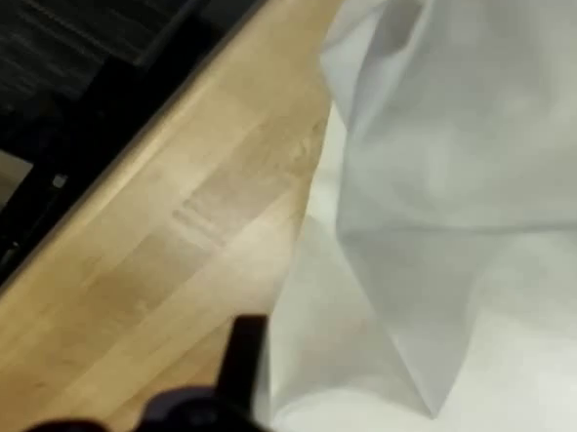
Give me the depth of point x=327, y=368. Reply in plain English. 0.228 m or so.
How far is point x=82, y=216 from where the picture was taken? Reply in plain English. 0.305 m from the camera.
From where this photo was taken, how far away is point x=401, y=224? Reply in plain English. Roughly 0.142 m.
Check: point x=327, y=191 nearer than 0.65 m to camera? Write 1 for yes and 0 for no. 1
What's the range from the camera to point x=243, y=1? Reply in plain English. Close to 1.346 m.
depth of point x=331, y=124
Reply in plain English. I'd estimate 0.261 m.
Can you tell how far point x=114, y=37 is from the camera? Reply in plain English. Its depth is about 1.416 m.
